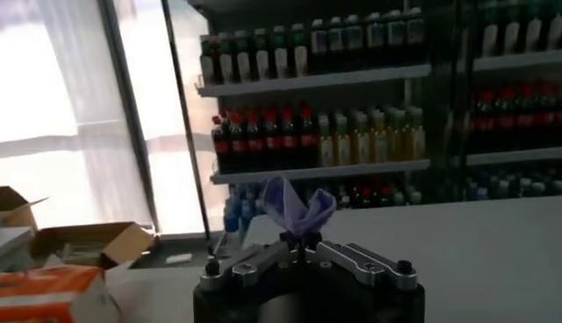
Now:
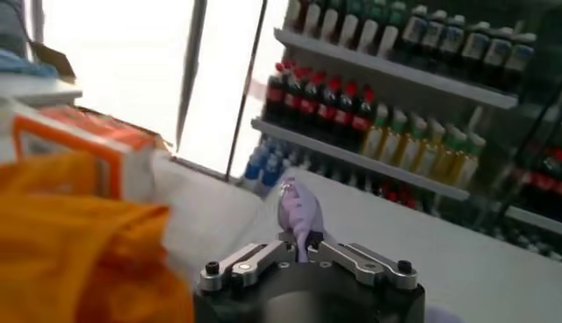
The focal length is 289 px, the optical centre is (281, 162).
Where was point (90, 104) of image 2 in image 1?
[54, 222]
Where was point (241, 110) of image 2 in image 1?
[197, 172]
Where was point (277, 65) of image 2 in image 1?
[214, 118]
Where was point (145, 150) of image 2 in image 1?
[95, 284]
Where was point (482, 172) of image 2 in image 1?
[431, 136]
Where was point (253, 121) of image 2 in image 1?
[212, 178]
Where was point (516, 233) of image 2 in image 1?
[486, 176]
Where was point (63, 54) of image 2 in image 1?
[7, 186]
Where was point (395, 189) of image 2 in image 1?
[367, 182]
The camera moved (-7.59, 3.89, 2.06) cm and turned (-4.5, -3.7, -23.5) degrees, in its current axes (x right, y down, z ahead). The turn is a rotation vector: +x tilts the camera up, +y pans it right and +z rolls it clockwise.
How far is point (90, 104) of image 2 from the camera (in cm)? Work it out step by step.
Same point in image 1: (54, 222)
Lens distortion: small
Without the rotation = (54, 222) rotated by (4.5, 3.7, 23.5) degrees = (82, 110)
Shift in x = 82 - 90 = -8 px, too small to triangulate
Depth by eye ≈ 216.2 cm
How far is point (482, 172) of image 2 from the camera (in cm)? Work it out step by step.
Same point in image 1: (431, 136)
Lens distortion: small
Without the rotation = (431, 136) rotated by (4.5, 3.7, 23.5) degrees = (458, 181)
Shift in x = 458 - 482 = -24 px
Pixels from centre = 458 - 281 = 177 px
Depth = (focal length · move right - pixels from centre · move ahead) / shift = (289 · (-7.59) - 177 · 2.06) / (-24) = (-2193.51 - 364.62) / (-24) = -2558.13 / (-24) = 106.6 cm
